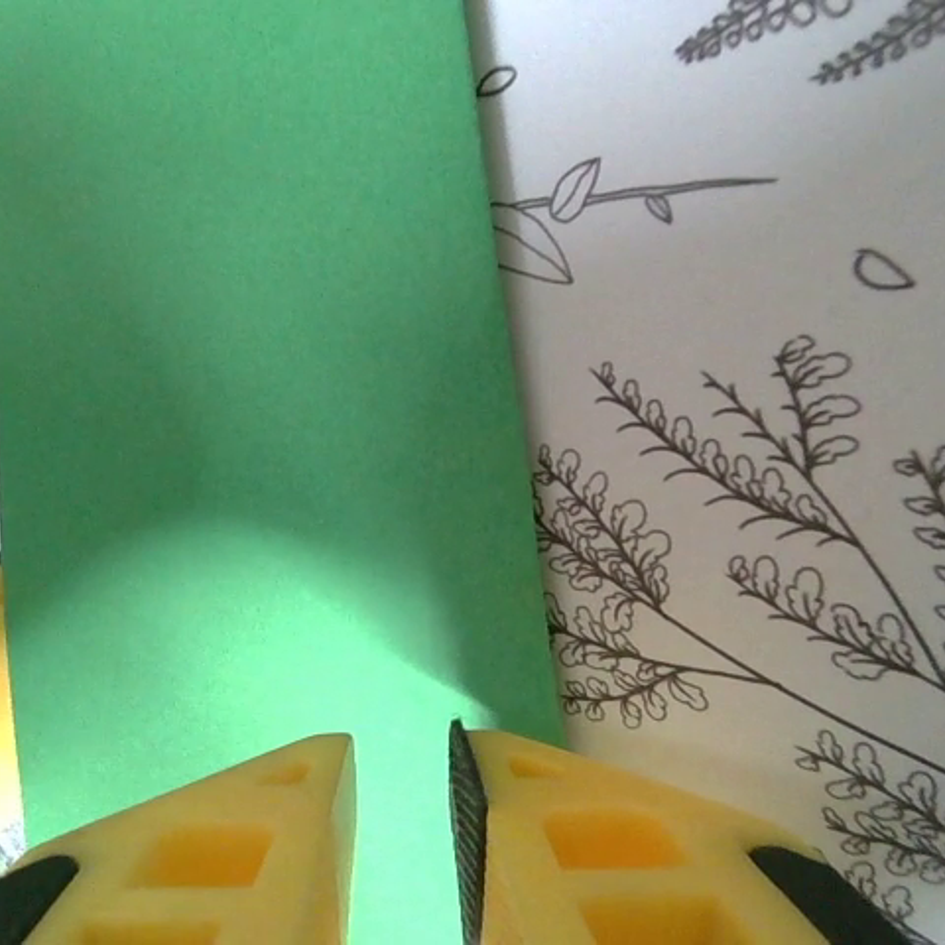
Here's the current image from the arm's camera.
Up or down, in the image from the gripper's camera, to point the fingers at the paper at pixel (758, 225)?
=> Up, in the camera frame.
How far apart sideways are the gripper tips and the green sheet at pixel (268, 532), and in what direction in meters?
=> Roughly 0.019 metres to the left.
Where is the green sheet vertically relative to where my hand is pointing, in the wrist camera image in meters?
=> Just 0.019 metres up.
